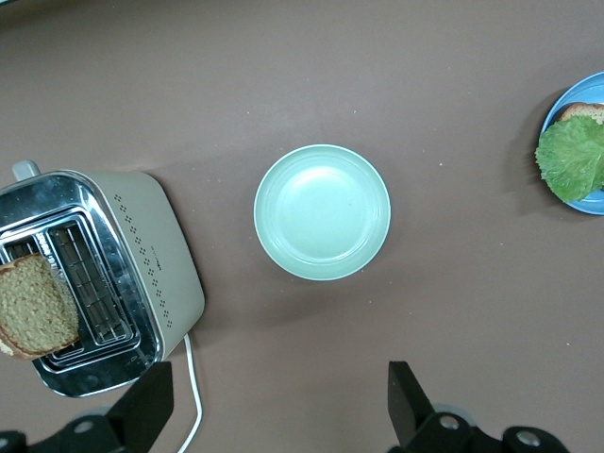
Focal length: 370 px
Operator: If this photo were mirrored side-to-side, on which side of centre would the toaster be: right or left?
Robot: right
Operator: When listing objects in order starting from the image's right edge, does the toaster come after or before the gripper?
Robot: after
